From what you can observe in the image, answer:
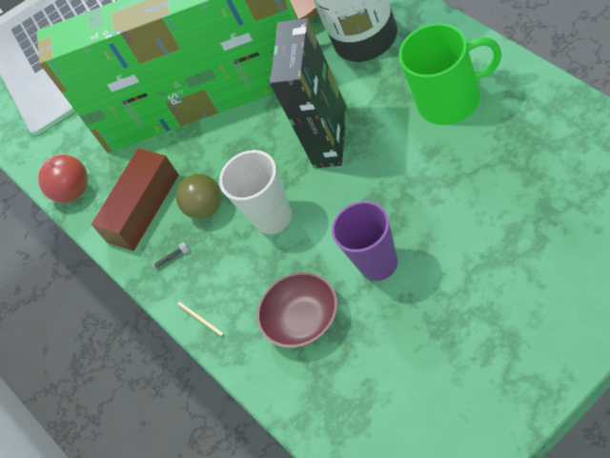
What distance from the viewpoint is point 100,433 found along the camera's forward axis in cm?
217.3

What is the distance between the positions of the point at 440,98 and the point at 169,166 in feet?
1.167

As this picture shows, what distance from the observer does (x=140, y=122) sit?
152.8 cm

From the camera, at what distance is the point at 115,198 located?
1458 mm

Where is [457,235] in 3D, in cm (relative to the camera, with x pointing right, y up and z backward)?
(17.4, -0.7, -133.3)

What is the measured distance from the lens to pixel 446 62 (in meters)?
1.438

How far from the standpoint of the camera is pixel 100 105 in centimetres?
148.9

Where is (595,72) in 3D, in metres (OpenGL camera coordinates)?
(0.561, 0.303, -2.264)

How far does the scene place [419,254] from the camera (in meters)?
1.335

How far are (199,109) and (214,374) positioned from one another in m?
0.377

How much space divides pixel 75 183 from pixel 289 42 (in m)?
0.358

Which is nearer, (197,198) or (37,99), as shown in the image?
(197,198)

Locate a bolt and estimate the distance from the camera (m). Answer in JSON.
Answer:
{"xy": [172, 255], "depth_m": 1.430}

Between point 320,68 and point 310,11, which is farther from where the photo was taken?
point 310,11

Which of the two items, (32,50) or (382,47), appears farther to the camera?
(32,50)

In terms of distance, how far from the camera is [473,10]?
8.006 ft

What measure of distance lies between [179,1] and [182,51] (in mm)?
69

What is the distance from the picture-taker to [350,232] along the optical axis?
51.91 inches
